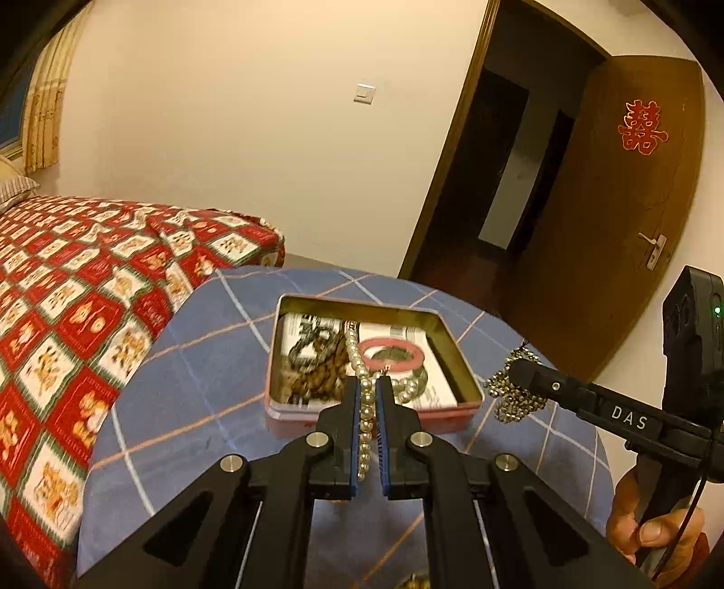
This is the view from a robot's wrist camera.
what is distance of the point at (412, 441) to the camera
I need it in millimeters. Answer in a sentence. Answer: The camera is separated from the point at (412, 441) by 76 mm.
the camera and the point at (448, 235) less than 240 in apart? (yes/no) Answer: Yes
